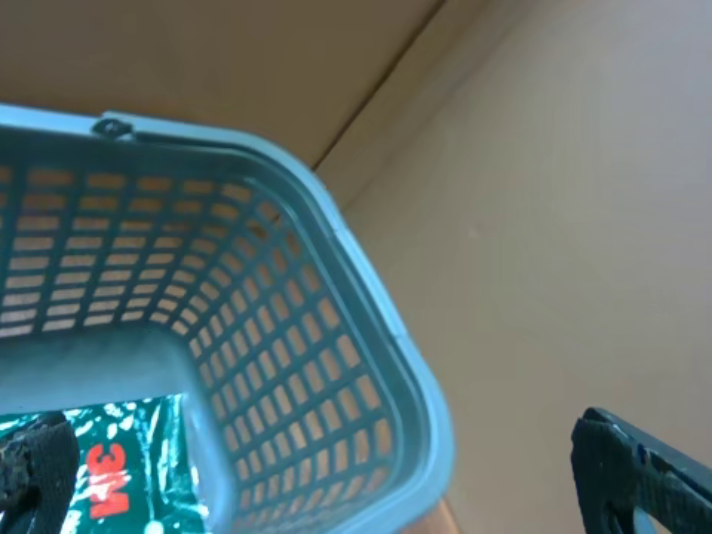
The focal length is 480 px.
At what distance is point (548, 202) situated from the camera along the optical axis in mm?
562

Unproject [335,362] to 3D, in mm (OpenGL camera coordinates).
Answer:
(-17, -77, -385)

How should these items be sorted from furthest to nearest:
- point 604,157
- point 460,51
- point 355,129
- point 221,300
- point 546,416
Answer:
point 355,129 > point 460,51 > point 546,416 > point 604,157 > point 221,300

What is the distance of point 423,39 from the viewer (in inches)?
23.28

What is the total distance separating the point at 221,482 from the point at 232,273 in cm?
20.2

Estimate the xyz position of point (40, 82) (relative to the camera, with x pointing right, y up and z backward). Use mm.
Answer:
(-279, 164, -407)

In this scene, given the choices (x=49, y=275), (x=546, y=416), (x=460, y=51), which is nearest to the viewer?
(x=49, y=275)

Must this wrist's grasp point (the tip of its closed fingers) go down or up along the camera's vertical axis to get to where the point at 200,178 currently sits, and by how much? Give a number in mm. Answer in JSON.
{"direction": "up", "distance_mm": 104}

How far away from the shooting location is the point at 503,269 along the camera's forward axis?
602 millimetres

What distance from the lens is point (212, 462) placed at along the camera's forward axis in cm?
46.2

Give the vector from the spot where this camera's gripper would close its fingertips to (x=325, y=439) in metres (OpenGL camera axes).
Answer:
(-0.018, -0.104, -0.289)

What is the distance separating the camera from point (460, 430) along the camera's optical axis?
648mm

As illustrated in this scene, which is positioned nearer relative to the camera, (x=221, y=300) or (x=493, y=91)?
(x=221, y=300)

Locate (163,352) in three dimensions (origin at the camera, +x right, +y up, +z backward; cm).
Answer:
(-20.4, -9.0, -49.9)

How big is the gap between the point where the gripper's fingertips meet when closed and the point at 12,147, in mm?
289

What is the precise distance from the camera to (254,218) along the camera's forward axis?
0.411 metres

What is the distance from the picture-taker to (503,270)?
1.976 feet

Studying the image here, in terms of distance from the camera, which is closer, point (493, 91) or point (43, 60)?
point (43, 60)

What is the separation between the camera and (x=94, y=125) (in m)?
0.298

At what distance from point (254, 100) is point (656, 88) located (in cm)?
41.6

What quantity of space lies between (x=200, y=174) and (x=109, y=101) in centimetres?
17.1

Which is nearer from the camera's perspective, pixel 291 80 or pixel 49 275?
pixel 49 275

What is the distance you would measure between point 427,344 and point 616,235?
0.281 m

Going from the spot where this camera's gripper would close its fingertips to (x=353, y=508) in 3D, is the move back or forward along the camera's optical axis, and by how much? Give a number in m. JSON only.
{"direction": "forward", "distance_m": 0.181}

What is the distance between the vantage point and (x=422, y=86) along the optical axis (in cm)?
64.6

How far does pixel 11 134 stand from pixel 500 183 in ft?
1.662

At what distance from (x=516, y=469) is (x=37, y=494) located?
608mm
